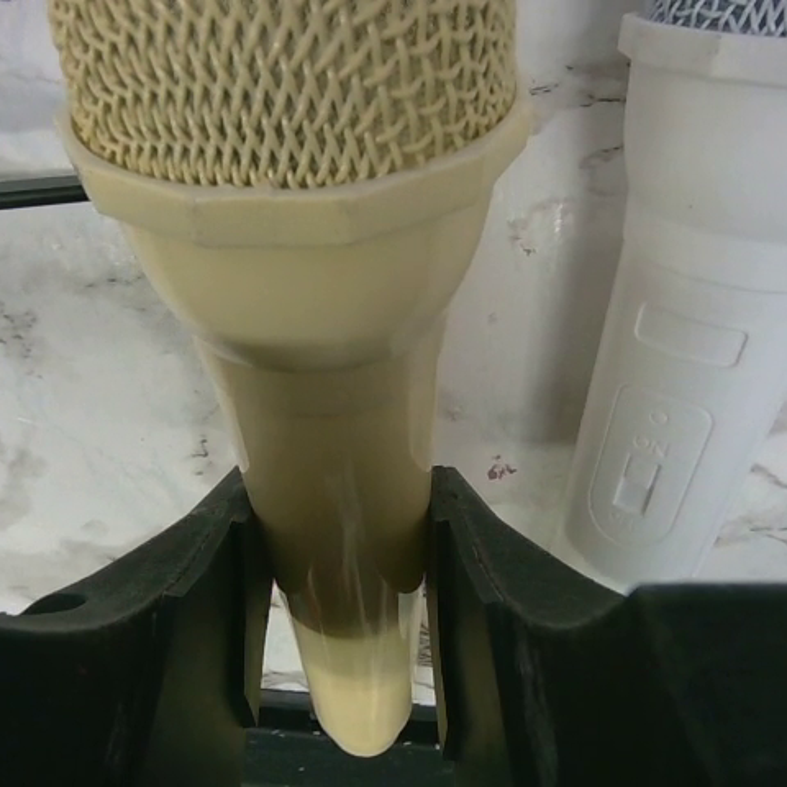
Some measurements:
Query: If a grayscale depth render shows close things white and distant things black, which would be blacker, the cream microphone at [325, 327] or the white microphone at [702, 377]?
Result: The white microphone.
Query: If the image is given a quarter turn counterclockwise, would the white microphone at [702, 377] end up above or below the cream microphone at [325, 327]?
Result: Above.
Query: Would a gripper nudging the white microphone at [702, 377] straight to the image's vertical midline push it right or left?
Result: Left.
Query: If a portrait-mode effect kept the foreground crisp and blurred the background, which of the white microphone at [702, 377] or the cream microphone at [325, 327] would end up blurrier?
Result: The white microphone.
